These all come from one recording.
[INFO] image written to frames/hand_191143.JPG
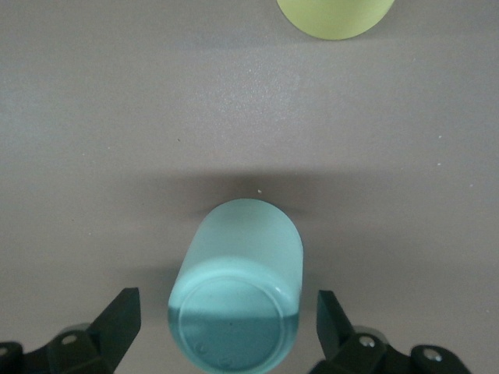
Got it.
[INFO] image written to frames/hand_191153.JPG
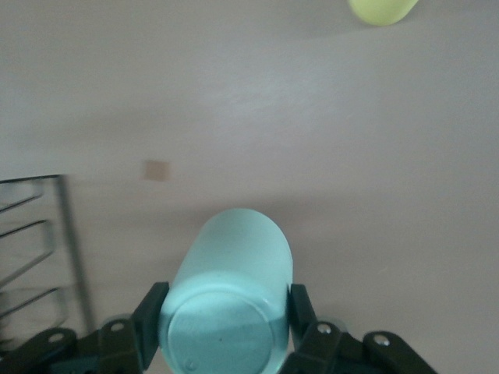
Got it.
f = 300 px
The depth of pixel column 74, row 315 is 388 millimeters.
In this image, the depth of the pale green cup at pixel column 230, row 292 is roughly 121 millimeters.
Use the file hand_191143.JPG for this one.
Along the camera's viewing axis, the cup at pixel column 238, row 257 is 124 millimeters out.
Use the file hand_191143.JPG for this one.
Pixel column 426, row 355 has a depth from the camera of 96 millimeters.
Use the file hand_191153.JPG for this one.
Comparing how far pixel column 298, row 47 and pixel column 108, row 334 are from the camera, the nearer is pixel column 108, row 334.
